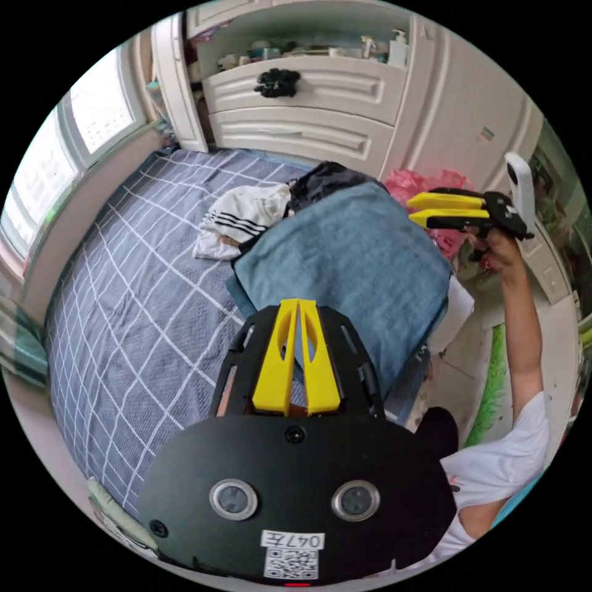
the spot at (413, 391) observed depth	37.0 centimetres
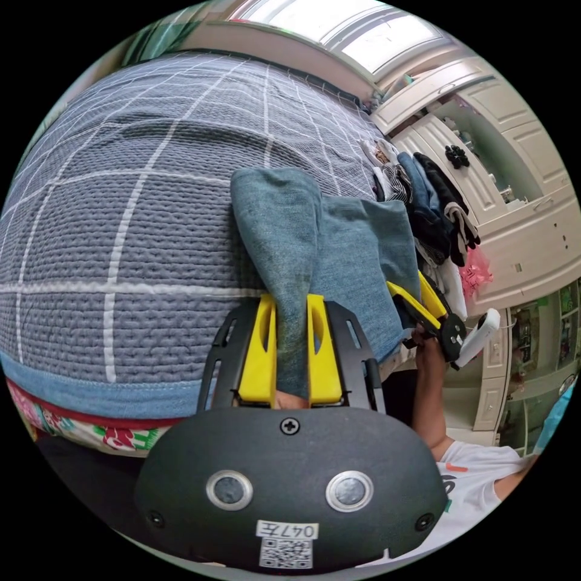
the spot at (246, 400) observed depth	6.2 centimetres
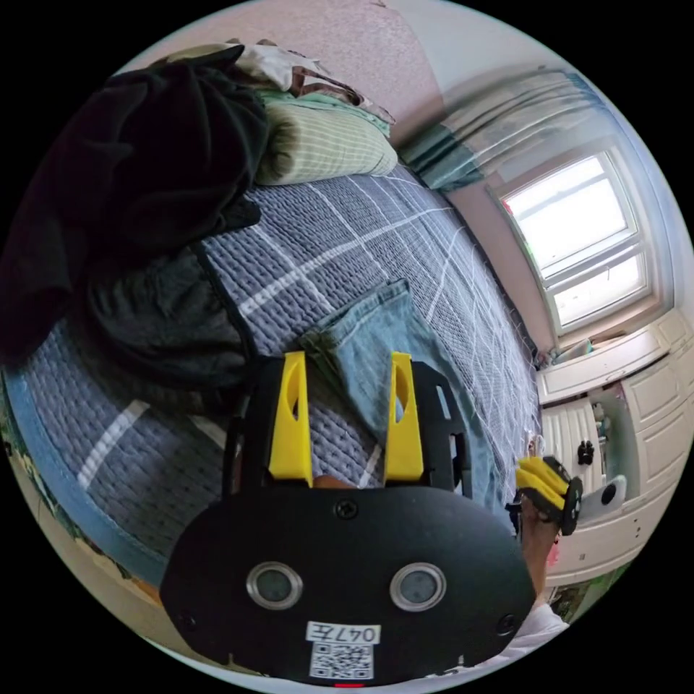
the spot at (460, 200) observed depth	113.1 centimetres
